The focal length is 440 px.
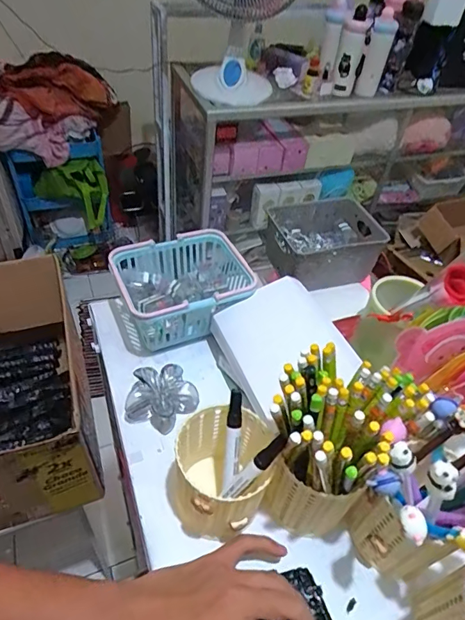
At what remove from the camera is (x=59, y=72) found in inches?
58.69

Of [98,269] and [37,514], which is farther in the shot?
[98,269]

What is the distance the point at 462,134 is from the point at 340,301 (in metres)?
1.48

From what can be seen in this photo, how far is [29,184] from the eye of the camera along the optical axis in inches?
72.52

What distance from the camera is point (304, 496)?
35.7cm

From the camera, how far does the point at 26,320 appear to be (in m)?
0.87

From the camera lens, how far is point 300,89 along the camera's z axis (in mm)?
1399

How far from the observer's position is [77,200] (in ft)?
6.50

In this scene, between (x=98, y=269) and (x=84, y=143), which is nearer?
(x=84, y=143)

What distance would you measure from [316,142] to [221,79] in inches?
14.78

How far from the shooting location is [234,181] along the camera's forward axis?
143.9 cm

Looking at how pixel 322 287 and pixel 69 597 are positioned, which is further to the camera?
pixel 322 287

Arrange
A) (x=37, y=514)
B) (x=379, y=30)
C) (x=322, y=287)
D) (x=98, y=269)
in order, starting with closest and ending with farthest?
(x=322, y=287) → (x=37, y=514) → (x=379, y=30) → (x=98, y=269)

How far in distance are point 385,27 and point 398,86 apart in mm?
208

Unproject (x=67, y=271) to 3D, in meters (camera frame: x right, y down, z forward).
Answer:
(-0.772, -0.181, 2.040)

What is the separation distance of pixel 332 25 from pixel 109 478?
159.4cm

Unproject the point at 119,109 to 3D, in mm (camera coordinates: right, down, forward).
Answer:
(-557, -989, 2146)

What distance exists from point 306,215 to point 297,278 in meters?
0.11

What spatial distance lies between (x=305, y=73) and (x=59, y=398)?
1216 mm

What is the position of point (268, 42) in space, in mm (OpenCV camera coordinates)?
(122, -905, 1475)

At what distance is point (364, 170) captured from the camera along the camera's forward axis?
162.6cm

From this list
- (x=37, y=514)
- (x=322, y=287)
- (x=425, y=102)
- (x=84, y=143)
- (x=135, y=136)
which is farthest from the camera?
(x=135, y=136)

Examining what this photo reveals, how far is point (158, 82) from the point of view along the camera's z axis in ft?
5.28
